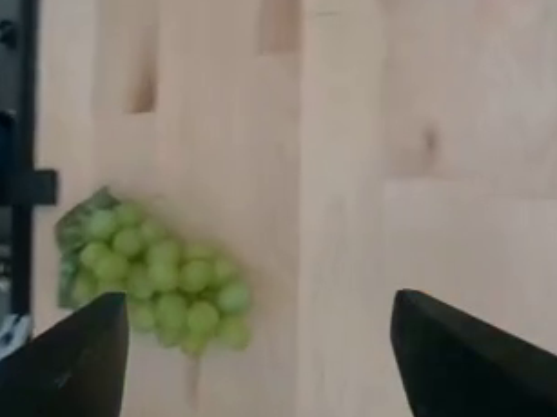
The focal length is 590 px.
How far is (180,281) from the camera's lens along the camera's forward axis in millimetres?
327

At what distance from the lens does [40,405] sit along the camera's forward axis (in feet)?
0.20

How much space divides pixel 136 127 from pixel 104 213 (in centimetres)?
6.8

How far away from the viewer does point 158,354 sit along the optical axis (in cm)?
36.8

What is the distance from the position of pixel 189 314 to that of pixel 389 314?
0.11 meters

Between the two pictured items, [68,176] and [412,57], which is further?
[68,176]

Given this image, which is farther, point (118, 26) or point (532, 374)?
point (118, 26)

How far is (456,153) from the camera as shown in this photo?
0.33 metres

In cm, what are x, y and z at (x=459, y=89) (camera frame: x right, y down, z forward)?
(9.7, -6.4, 33.3)

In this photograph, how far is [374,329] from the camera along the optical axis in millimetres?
339

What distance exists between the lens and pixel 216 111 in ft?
1.20

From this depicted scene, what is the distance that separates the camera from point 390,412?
1.103 feet

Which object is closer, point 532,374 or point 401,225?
point 532,374

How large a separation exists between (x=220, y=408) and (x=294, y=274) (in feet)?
0.32

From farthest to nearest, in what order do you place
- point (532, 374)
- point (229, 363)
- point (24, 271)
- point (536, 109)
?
1. point (24, 271)
2. point (229, 363)
3. point (536, 109)
4. point (532, 374)

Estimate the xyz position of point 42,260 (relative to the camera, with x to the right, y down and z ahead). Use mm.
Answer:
(-164, 36, 390)

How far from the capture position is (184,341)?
0.33 metres

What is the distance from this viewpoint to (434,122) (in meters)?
0.34

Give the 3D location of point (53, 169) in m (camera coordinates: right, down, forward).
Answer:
(-0.156, -0.027, 0.389)

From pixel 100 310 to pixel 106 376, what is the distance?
0.037 feet

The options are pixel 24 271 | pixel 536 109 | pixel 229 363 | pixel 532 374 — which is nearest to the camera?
pixel 532 374

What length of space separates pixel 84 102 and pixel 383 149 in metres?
0.20
